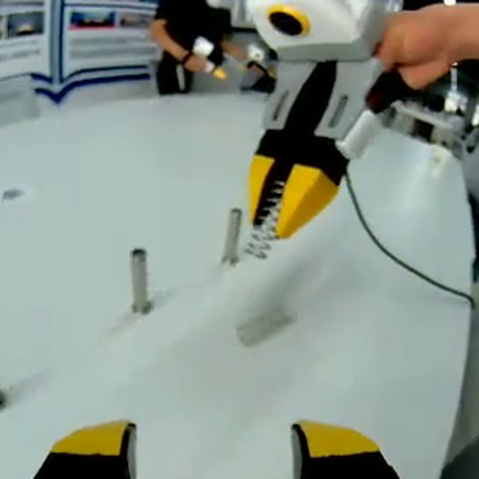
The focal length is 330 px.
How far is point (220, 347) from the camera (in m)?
0.250
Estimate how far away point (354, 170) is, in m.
0.658
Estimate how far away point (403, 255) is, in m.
0.389
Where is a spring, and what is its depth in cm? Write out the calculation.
Position in the image: (262, 234)
Edges: (254, 257), (283, 188)
Apparent span = √((283 - 254)² + (257 - 188)²) = 75 px
Real span ≈ 5.0 cm
Distance from the camera = focal length · real span / apparent span = 330 · 5.0 / 75 = 22.0 cm
